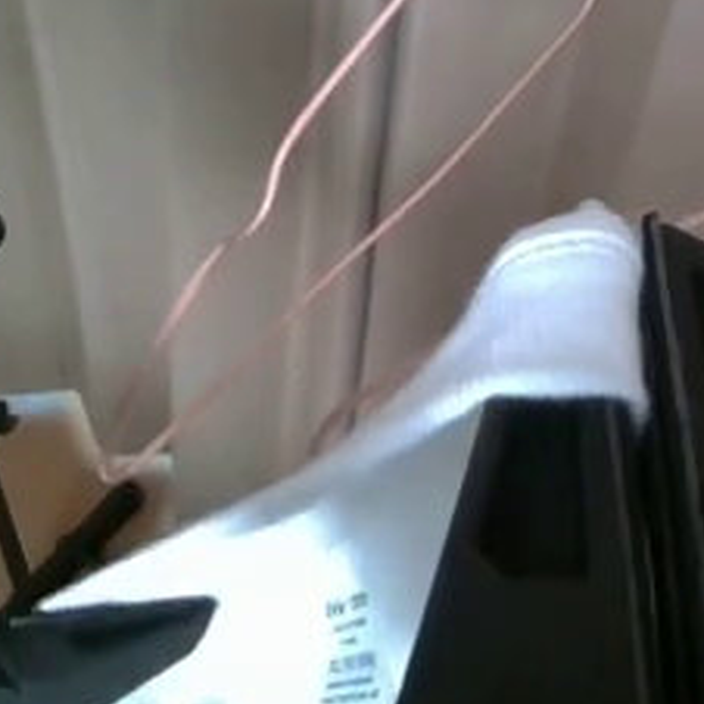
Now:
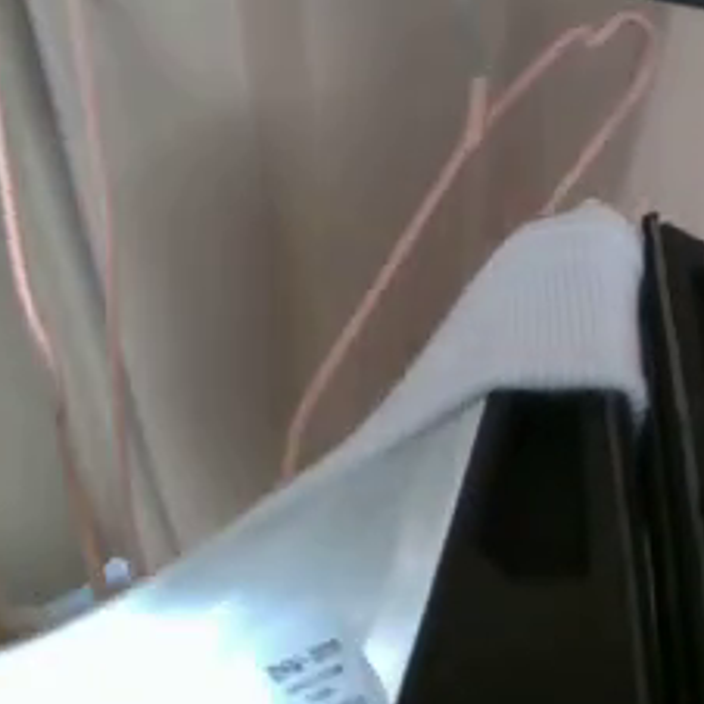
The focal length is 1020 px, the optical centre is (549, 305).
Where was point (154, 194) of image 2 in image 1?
[452, 174]
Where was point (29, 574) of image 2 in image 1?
[210, 498]
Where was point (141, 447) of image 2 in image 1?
[355, 405]
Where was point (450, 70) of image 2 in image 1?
out of view
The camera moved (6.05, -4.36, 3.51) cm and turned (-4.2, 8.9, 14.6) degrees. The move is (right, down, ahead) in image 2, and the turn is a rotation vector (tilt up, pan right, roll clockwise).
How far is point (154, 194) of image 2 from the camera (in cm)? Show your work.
Same point in image 1: (452, 174)
Lens distortion: small
Without the rotation = (452, 174) rotated by (4.2, -8.9, -14.6) degrees = (247, 143)
Disparity in x = 247 − 154 = 93 px
Pixels from centre = 247 − 549 = -302 px
Depth = (focal length × move right − pixels from centre × move ahead) / disparity = (1020 × 6.05 − (-302) × 3.51) / 93 = (6171 − (-1060.02)) / 93 = 7231.02 / 93 = 77.8 cm
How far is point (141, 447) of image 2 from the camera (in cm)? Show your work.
Same point in image 1: (355, 405)
Lens distortion: small
Without the rotation = (355, 405) rotated by (4.2, -8.9, -14.6) degrees = (212, 401)
Disparity in x = 212 − 141 = 71 px
Pixels from centre = 212 − 549 = -337 px
Depth = (focal length × move right − pixels from centre × move ahead) / disparity = (1020 × 6.05 − (-337) × 3.51) / 71 = (6171 − (-1182.87)) / 71 = 7353.87 / 71 = 103.6 cm
